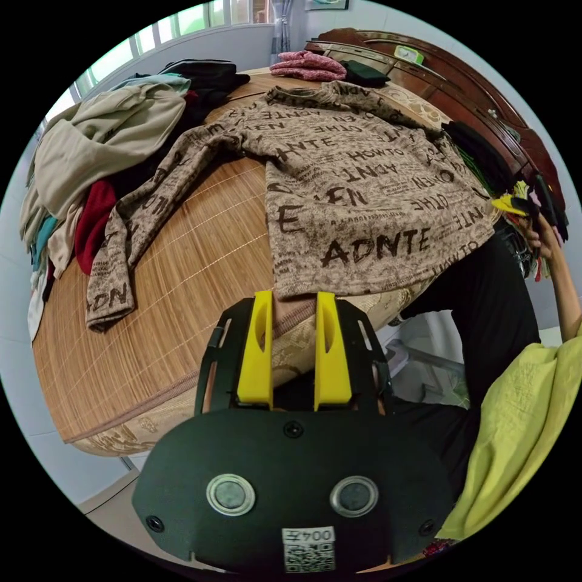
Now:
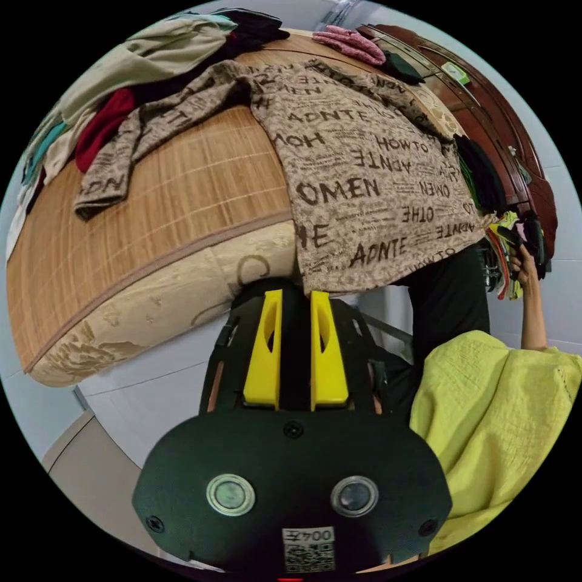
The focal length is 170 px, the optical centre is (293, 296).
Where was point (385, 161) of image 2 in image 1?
[366, 170]
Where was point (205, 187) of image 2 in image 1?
[184, 246]
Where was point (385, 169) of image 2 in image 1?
[367, 178]
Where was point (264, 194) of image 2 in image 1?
[239, 241]
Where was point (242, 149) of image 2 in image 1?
[214, 202]
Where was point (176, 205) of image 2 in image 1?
[162, 268]
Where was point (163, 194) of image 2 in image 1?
[151, 260]
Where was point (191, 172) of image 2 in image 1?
[172, 235]
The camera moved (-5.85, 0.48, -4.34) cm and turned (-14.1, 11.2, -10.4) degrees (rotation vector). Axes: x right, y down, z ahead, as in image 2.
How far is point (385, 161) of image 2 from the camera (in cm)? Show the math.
Match in image 1: (366, 170)
Lens distortion: too large to triangulate
Depth ~ 29.3 cm
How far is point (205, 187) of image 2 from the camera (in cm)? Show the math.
Match in image 1: (184, 246)
Lens distortion: too large to triangulate
Depth ~ 21.7 cm
